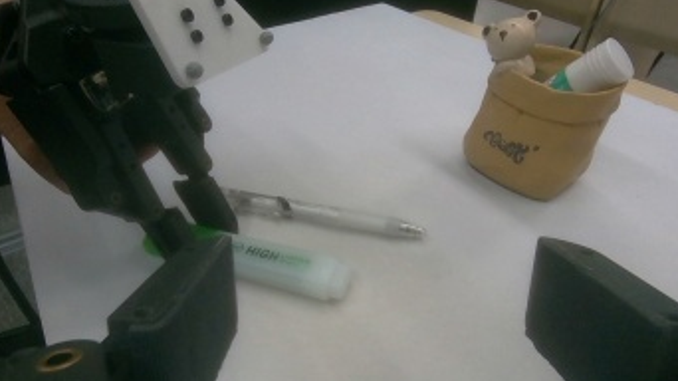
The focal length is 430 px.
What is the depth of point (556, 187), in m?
0.279
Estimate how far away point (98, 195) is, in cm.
18.2
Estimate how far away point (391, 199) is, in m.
0.290
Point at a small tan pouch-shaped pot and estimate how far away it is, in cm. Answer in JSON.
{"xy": [536, 127], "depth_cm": 25.9}
